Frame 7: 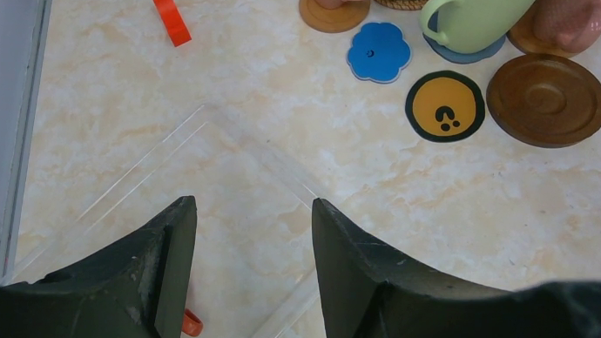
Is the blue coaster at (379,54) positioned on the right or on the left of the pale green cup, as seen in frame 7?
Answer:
left
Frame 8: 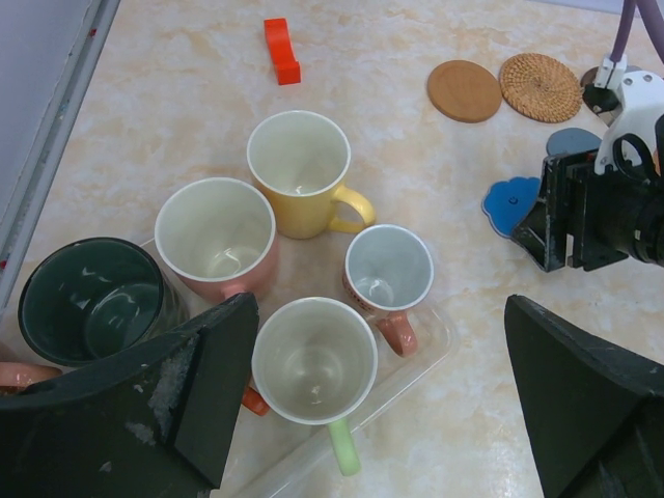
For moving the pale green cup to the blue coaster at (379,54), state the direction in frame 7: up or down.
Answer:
down
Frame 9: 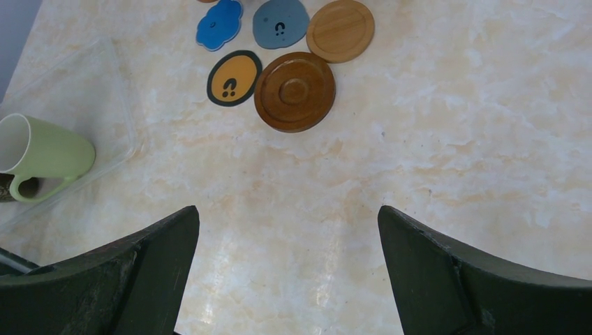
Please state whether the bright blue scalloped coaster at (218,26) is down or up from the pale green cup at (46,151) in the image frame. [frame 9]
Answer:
up
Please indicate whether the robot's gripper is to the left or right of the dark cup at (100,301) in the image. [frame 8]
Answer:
right
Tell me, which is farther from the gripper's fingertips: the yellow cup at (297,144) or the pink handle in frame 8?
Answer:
the yellow cup
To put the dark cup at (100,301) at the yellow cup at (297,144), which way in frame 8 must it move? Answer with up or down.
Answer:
up
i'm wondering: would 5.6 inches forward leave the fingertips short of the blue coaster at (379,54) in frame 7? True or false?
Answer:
true
